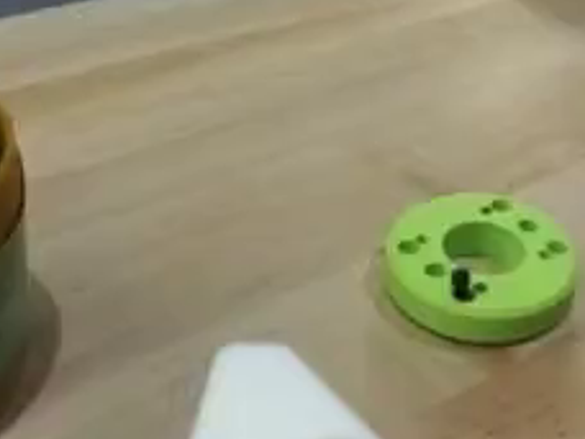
Using depth, how far is pixel (245,103) from pixel (283,265) in cm? Format: JSON
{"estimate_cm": 14.7}
Estimate depth: pixel (283,265). Answer in cm. Format: JSON
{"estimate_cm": 44.0}
In terms of distance to the camera, which is greater: pixel (342,50) or pixel (542,332)? Format: JSON
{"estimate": "pixel (342,50)"}
From the camera, how far is pixel (201,358) in cm? Format: JSON
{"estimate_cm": 39.4}
